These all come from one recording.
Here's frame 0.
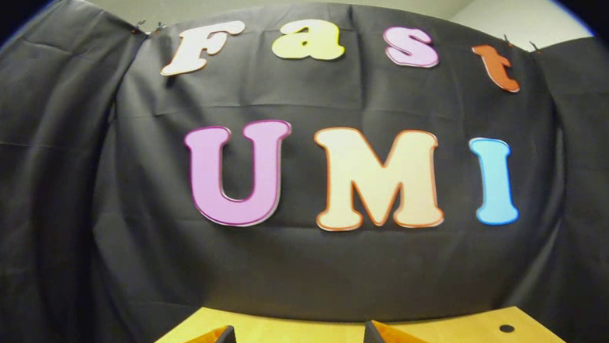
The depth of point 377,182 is 24 in.
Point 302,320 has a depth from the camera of 23 in.
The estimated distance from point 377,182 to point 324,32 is 24 in.
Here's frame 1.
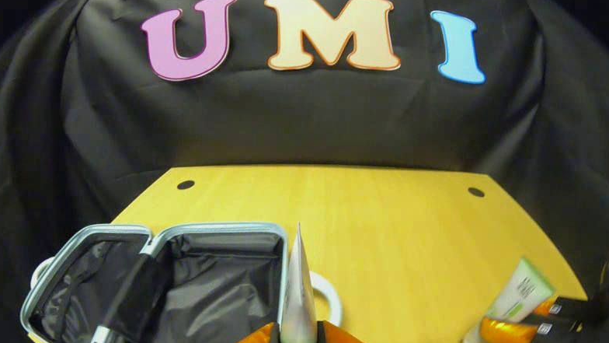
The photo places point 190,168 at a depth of 31 in.
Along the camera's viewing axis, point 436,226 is 18 in out.
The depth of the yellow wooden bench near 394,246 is 16 in.
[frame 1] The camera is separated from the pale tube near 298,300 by 4 in.
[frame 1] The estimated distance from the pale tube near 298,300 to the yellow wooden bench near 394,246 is 15 in.
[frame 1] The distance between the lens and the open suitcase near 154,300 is 10 in.
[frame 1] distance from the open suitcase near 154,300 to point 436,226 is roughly 22 in
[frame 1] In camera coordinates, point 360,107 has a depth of 26 in.
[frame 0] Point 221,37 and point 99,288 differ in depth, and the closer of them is point 99,288.
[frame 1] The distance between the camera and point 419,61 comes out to 23 in.
